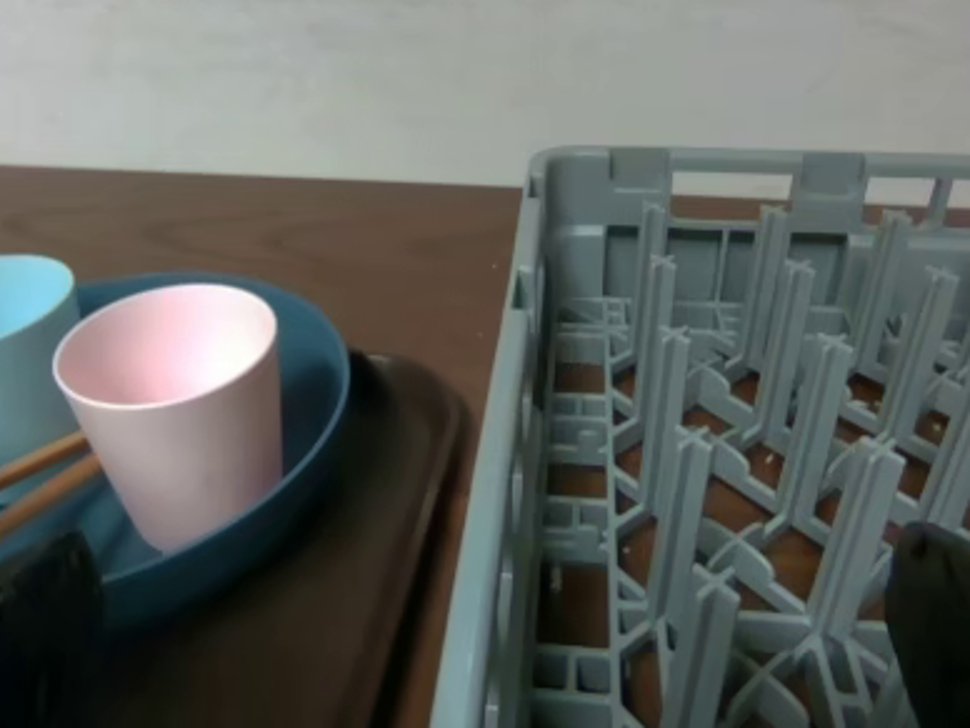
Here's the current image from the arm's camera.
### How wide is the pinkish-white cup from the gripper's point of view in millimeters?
69

